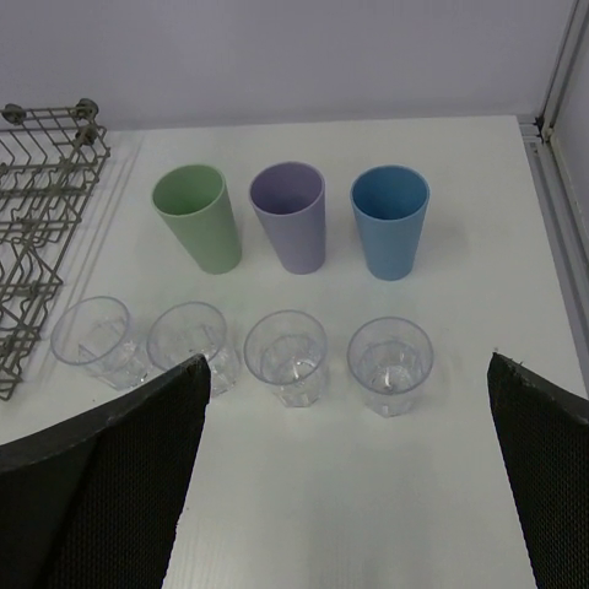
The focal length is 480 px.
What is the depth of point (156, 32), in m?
0.696
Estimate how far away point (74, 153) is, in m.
0.740
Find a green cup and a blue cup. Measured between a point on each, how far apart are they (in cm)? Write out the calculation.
Green cup: at (190, 199), depth ~ 60.5 cm
Blue cup: at (390, 195), depth ~ 57.3 cm
Difference across the image ~ 25.0 cm
Depth difference = 60.5 - 57.3 = 3.2 cm
Straight-line distance = sqrt(difference across the image**2 + depth difference**2) = sqrt(25.0**2 + 3.2**2) = 25.2 cm
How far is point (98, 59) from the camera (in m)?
0.730
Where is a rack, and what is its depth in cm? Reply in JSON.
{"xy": [32, 162], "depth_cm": 79.3}
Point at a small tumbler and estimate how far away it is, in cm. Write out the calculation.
Location: (390, 350)
Edges: (374, 319), (411, 405)
Apparent size = sqrt((411 - 374)**2 + (405 - 319)**2) = 94 px
Actual size ~ 9.8 cm
Distance = focal length * actual size / apparent size = 480 * 9.8 / 94 = 50.0 cm
